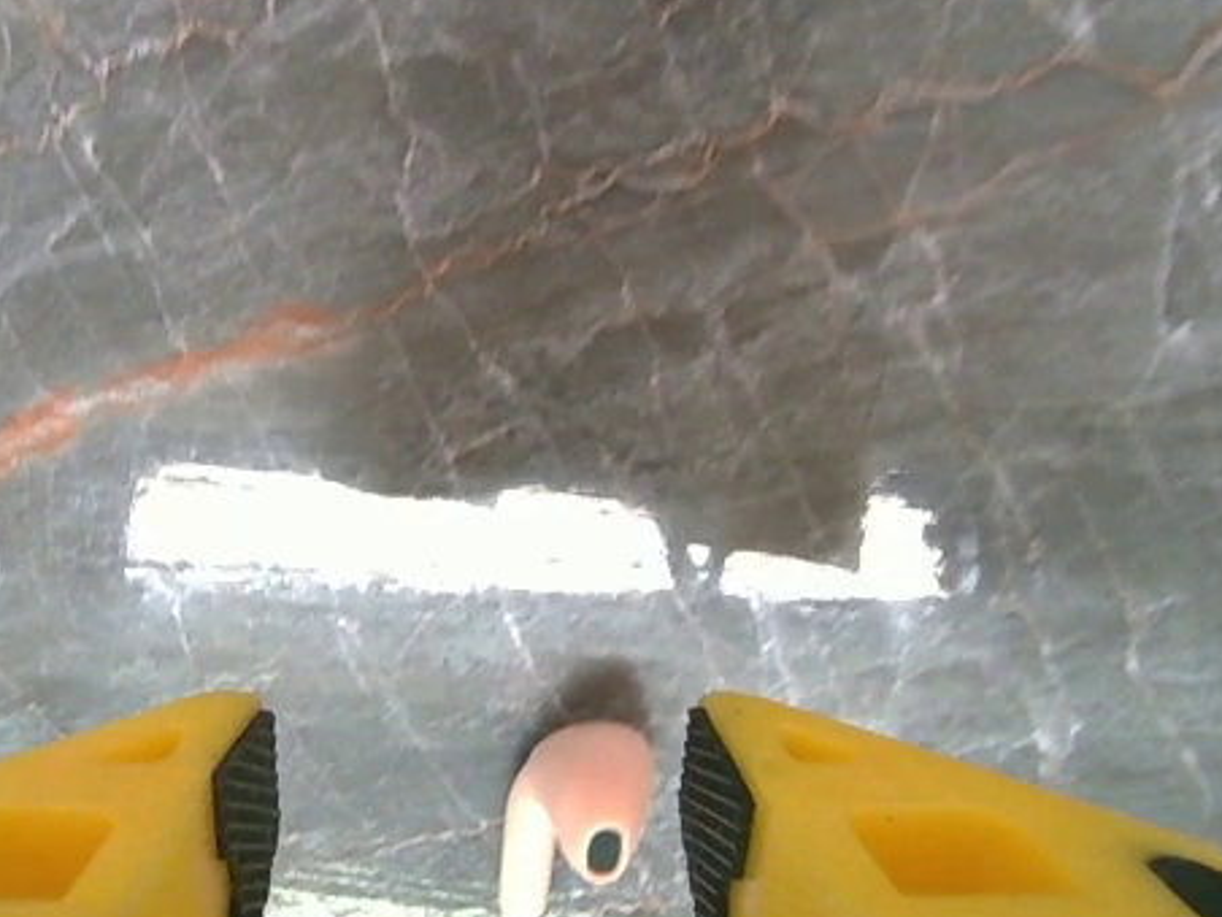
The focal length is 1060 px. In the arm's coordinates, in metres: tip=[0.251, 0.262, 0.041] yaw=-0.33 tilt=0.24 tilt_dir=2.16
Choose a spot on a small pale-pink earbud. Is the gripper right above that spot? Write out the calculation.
Small pale-pink earbud: at (582, 785)
Where the gripper would land: (524, 587)
Offset right in the image ≈ 0.008 m
Offset up in the image ≈ -0.018 m
Image right, in the arm's axes = (cos(yaw), sin(yaw)) = (cos(-0.33), sin(-0.33)) = (0.946, -0.324)
Image up, in the arm's axes = (-sin(yaw), cos(yaw)) = (0.324, 0.946)
Move = offset right × image right + offset up × image up = 0.008 × (0.946, -0.324) + (-0.018) × (0.324, 0.946) = (0.002, -0.020) m
Goal = tip + move = (0.251, 0.262) + (0.002, -0.020) = (0.253, 0.242) m
Length of the move = √(0.002² + (-0.020)²) = 0.02010 m
Lined up (within 0.02 m)? 0.02010 ≥ 0.02, so no
